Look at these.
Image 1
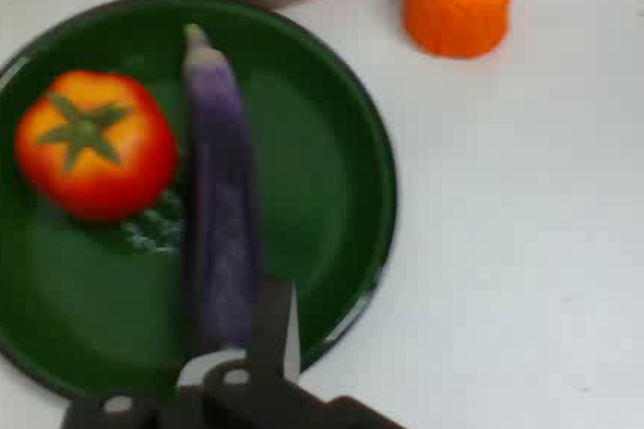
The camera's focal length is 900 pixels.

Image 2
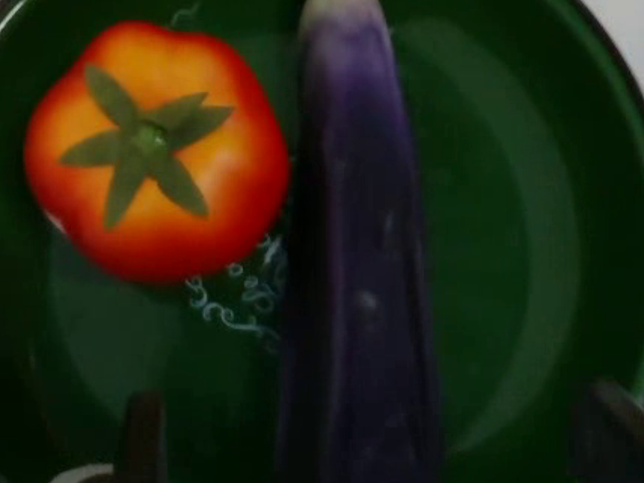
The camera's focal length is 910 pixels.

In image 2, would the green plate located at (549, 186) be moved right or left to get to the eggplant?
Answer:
Left
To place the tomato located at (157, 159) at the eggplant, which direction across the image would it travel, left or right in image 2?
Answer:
Right
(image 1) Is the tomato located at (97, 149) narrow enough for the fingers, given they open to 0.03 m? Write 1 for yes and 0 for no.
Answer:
0
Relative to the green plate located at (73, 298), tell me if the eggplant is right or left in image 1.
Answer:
Right
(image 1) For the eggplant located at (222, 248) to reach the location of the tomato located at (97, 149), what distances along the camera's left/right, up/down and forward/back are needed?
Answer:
0.058 m left; 0.046 m up; 0.002 m forward
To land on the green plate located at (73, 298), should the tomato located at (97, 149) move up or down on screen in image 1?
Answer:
Down
